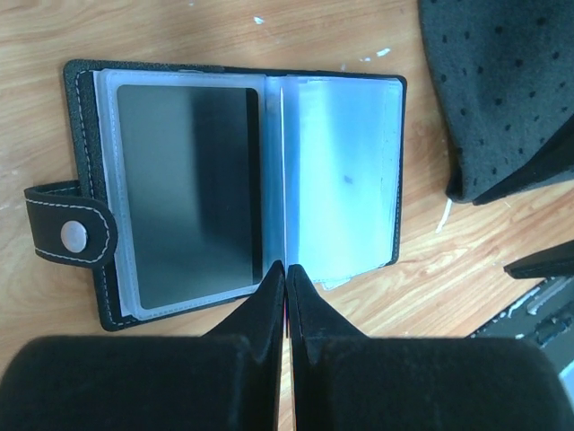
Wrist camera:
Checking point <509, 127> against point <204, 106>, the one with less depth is point <204, 106>.
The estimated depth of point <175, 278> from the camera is 6.3 inches.
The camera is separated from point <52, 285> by 5.8 inches.
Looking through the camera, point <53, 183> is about 5.5 inches away.
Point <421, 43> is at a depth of 8.2 inches.
